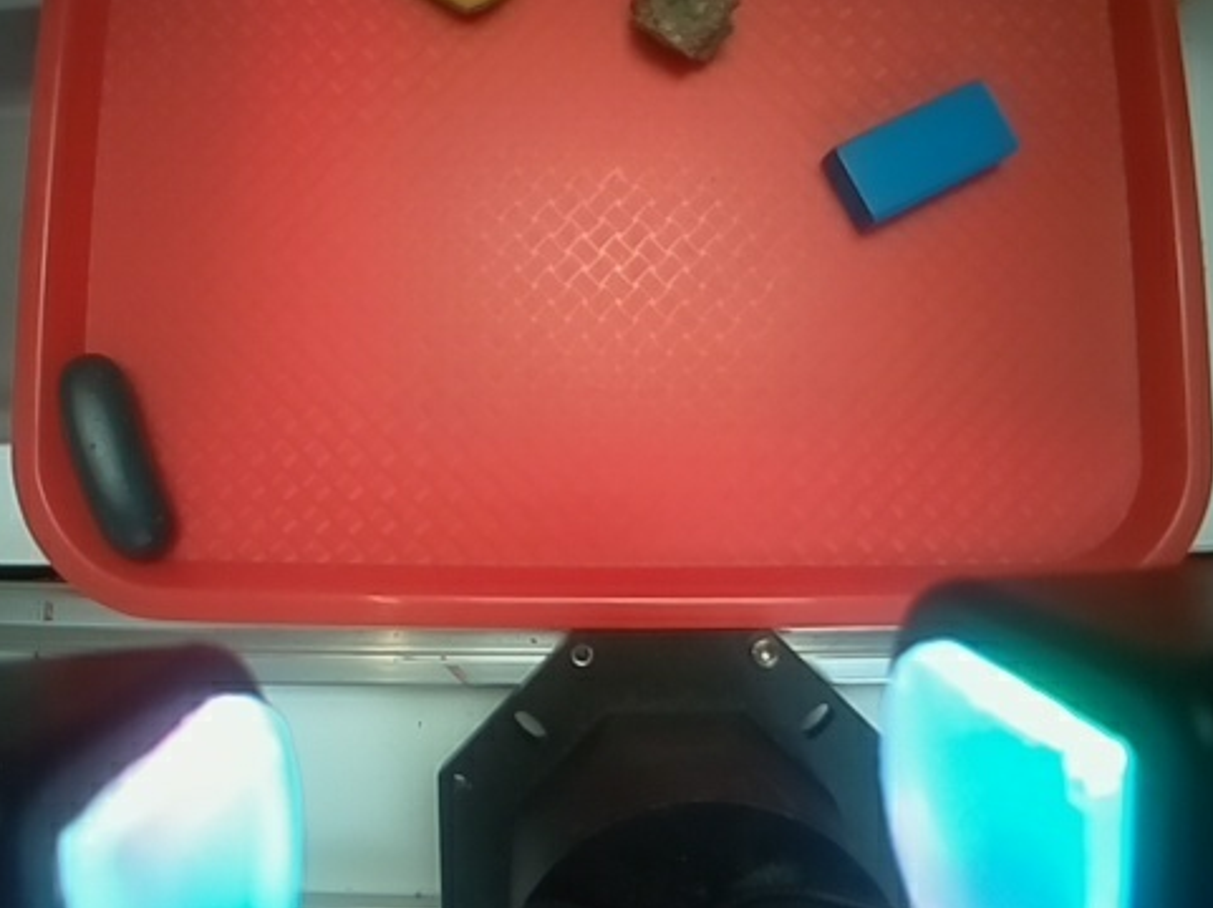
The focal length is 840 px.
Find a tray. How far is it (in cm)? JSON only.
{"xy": [588, 372], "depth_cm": 28.8}
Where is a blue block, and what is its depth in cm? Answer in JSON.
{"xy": [919, 150], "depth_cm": 28.4}
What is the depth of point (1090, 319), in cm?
29.7
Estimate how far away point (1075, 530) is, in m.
0.291
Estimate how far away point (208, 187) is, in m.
0.287
